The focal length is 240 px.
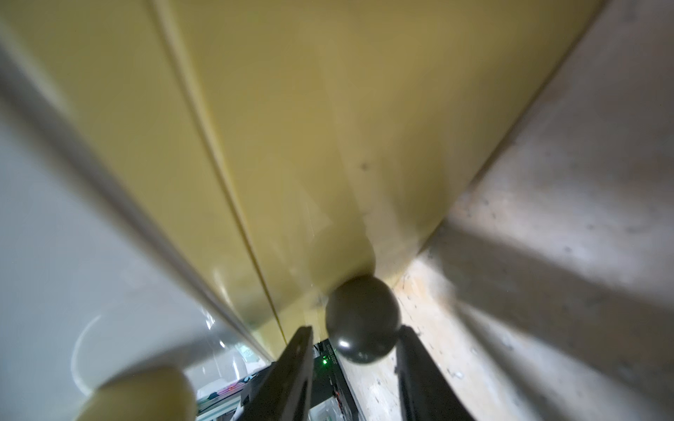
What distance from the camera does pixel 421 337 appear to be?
0.12 meters

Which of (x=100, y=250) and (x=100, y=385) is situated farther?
(x=100, y=385)

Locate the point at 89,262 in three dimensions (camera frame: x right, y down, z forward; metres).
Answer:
(-0.046, 0.009, 0.042)

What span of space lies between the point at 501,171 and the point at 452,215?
22 millimetres

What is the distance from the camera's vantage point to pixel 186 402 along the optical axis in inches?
2.74

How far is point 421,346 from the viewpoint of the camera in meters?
0.08

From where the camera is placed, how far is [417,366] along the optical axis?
2.81 inches

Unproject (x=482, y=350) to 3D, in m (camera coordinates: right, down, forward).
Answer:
(0.047, 0.047, 0.082)

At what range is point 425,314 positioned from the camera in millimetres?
109

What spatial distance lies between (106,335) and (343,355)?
0.06m

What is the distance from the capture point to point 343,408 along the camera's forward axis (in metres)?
0.37

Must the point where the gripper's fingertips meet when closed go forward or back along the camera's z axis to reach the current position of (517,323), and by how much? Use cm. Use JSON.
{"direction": "back", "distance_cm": 2.8}

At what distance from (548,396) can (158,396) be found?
0.352 feet

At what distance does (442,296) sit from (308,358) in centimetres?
5.6

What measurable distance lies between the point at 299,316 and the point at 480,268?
6.9 centimetres

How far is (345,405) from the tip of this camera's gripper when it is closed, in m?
0.35

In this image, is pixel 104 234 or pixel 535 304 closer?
pixel 104 234

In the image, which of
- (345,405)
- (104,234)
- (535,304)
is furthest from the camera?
(345,405)

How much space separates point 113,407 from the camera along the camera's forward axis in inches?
2.45

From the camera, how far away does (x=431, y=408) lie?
5.9 centimetres

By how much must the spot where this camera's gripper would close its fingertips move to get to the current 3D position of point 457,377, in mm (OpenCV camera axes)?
(45, 16, 3)

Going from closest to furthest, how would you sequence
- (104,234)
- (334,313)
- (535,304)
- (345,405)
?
1. (104,234)
2. (535,304)
3. (334,313)
4. (345,405)

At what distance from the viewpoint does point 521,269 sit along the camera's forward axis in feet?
0.21

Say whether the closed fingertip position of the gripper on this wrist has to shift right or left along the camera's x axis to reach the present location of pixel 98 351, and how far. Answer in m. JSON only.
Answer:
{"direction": "left", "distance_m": 0.061}

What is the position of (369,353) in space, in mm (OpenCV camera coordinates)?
(7, 46, 78)
